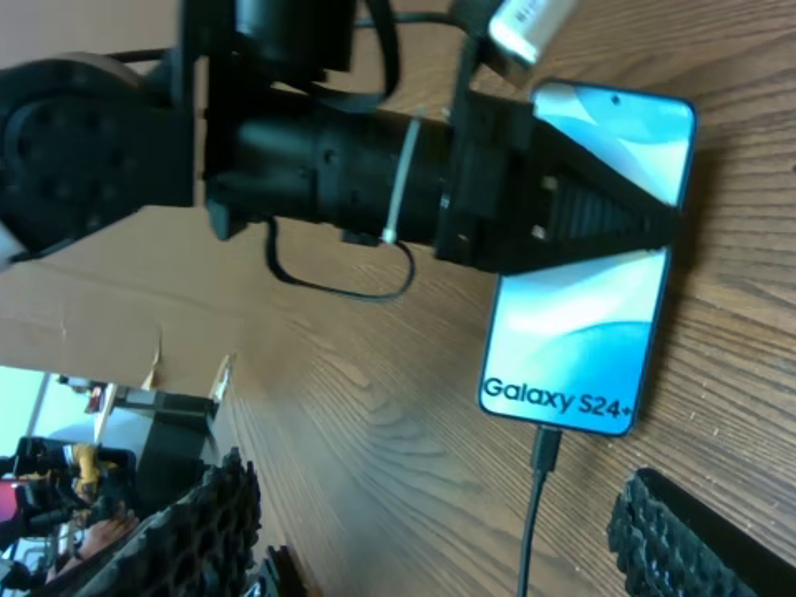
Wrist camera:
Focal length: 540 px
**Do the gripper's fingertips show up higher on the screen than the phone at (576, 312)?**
No.

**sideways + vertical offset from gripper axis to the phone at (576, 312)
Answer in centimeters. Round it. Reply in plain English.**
The in-plane displacement from the gripper axis to the phone at (576, 312) amounts to 6 centimeters right and 4 centimeters down.

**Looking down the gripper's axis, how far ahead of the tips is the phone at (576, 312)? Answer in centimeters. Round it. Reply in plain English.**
The gripper's remaining advance to be level with the phone at (576, 312) is 15 centimeters.

